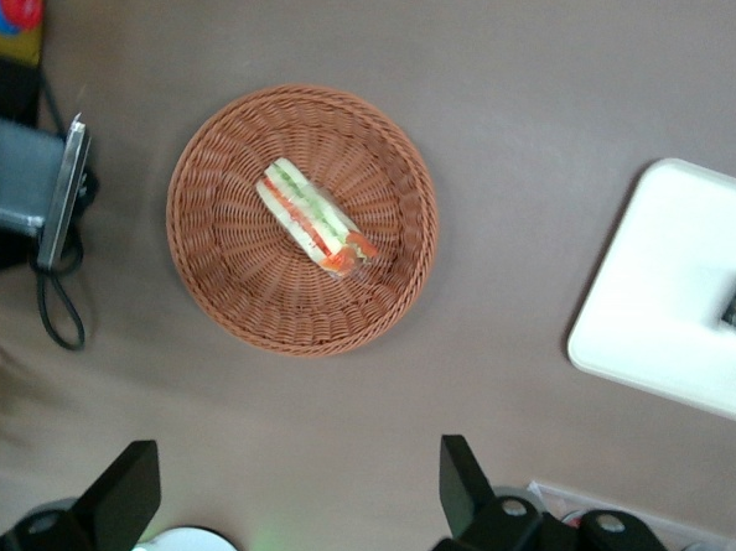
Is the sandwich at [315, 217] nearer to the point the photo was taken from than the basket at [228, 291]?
Yes
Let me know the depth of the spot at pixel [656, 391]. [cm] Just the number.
61.5
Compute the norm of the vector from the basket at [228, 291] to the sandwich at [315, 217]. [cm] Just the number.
16.9
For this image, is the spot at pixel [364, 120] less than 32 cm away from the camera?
No
